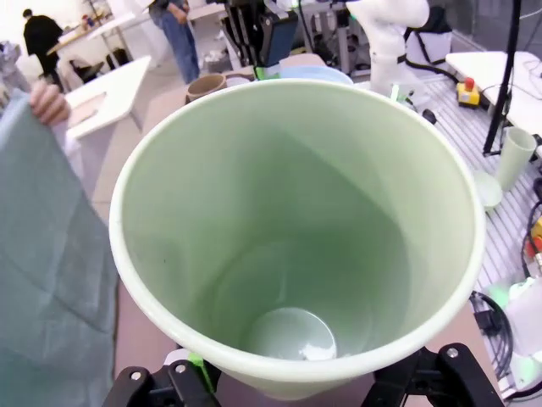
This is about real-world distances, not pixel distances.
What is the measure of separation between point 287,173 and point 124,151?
2631 millimetres

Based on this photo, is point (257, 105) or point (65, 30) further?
point (65, 30)

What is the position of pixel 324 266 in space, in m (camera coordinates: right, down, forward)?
(0.029, 0.031, 0.163)

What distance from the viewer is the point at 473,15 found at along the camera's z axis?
2467 millimetres

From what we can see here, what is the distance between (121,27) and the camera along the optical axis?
2973 mm

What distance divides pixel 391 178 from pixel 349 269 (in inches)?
2.27

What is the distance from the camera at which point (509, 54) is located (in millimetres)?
444

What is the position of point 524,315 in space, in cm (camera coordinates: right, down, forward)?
(46.3, 19.4, 39.8)

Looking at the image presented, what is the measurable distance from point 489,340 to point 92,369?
2.327ft

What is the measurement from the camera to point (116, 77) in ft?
4.28

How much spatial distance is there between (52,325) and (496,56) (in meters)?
1.63

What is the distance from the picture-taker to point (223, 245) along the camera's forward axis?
143 millimetres

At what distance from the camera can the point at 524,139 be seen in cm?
56.6

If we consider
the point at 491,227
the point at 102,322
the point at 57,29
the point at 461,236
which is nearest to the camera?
the point at 461,236

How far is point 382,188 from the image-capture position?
12.0 cm

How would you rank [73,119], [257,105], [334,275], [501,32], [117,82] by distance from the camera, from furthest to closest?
[501,32] > [117,82] > [73,119] > [334,275] > [257,105]

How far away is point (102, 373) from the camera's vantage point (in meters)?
0.41

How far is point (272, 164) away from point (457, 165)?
77 mm

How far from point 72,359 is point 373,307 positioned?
450mm

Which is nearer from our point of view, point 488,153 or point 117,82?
point 488,153

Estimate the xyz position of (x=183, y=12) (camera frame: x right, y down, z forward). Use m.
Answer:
(-0.667, -1.497, 1.950)

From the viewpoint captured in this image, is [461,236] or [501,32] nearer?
[461,236]

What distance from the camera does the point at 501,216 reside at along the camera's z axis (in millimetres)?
613
